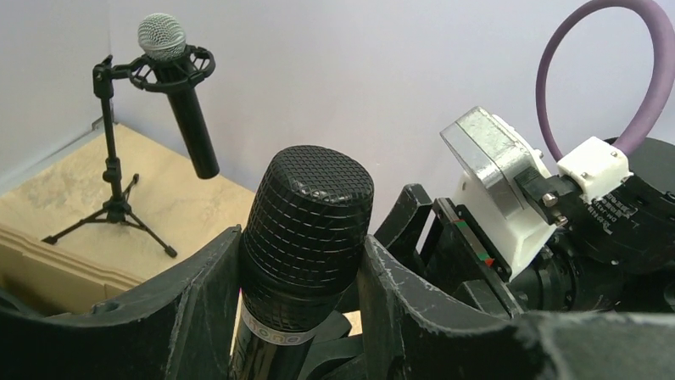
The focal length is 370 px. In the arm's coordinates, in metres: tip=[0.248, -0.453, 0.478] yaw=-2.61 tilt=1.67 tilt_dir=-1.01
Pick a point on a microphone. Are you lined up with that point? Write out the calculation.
Microphone: pixel (309, 218)
Going straight down, the gripper lands at: (301, 239)
Offset right in the image ≈ -0.007 m (measured in the arm's xy plane; from this camera angle, the point appears right of the landing spot)
Offset up in the image ≈ -0.024 m (measured in the arm's xy plane; from this camera angle, the point appears above the landing spot)
Image right, in the arm's axes = (cos(yaw), sin(yaw)) = (cos(-2.61), sin(-2.61)) = (-0.862, -0.507)
Image up, in the arm's axes = (-sin(yaw), cos(yaw)) = (0.507, -0.862)
Move = offset right × image right + offset up × image up = -0.007 × (-0.862, -0.507) + (-0.024) × (0.507, -0.862) = (-0.006, 0.024) m
Goal = tip + move = (0.248, -0.453) + (-0.006, 0.024) = (0.242, -0.429) m
Length of the move = √((-0.006)² + 0.024²) = 0.025 m
Lined up (within 0.02 m)? 0.025 ≥ 0.02, so no
